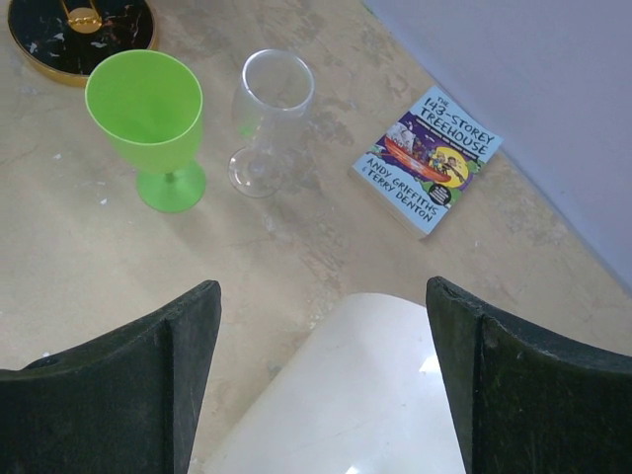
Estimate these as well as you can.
Q: Can you estimate how wide the book at (420, 168) actually is?
A: 5.1 in, roughly.
Q: How far does the book at (420, 168) lie from the point of view of this shot?
A: Looks like 20.3 in.
